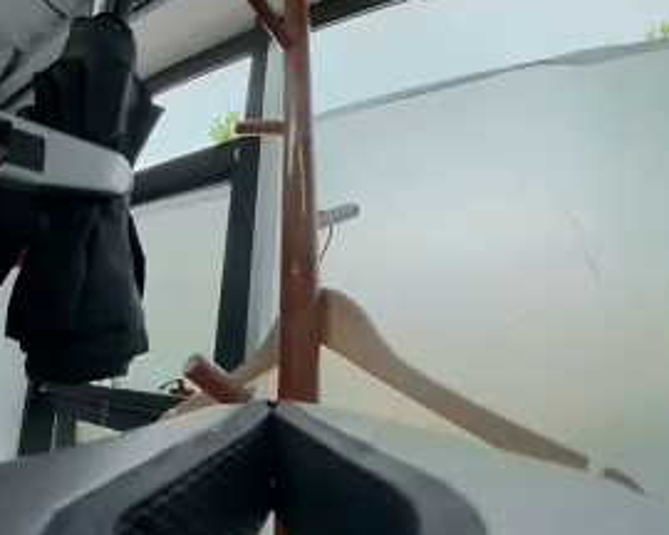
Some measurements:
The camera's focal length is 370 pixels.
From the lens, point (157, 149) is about 56.7 inches away.
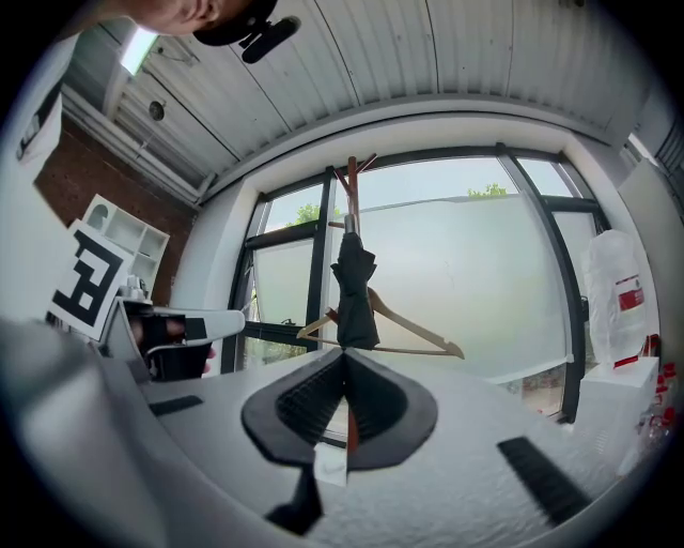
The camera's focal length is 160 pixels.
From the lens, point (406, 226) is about 41.1 inches away.
